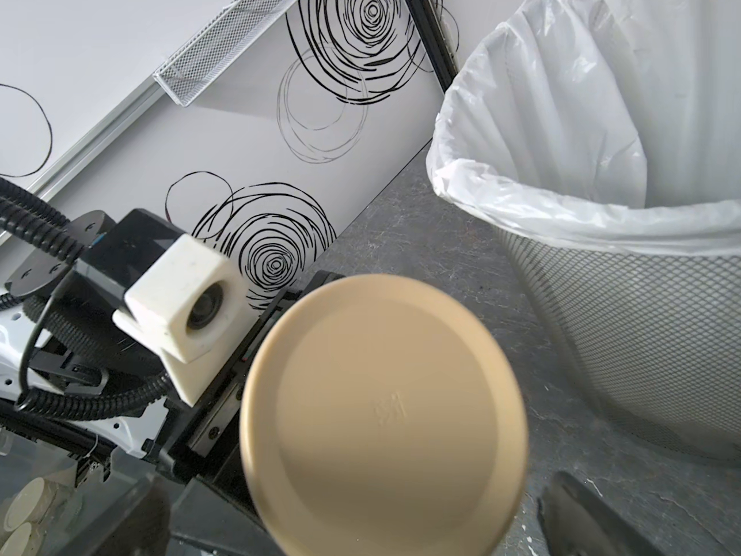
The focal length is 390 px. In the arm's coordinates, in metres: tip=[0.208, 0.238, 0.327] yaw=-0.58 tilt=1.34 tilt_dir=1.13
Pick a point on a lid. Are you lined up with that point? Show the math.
Lid: pixel (383, 442)
Going straight down, the gripper lands at: (359, 493)
Error right in the picture ≈ 0.007 m
Error up in the picture ≈ 0.009 m
Picture right, in the arm's axes = (cos(yaw), sin(yaw)) = (cos(-0.58), sin(-0.58)) = (0.836, -0.548)
Picture up, in the arm's axes = (-sin(yaw), cos(yaw)) = (0.548, 0.836)
Move = error right · picture right + error up · picture up = 0.007 · (0.836, -0.548) + 0.009 · (0.548, 0.836) = (0.011, 0.004) m
New position = tip + move = (0.208, 0.238) + (0.011, 0.004) = (0.219, 0.242) m
Distance to move = √(0.011² + 0.004²) = 0.012 m
Lined up (within 0.02 m)? 0.012 < 0.02, so yes
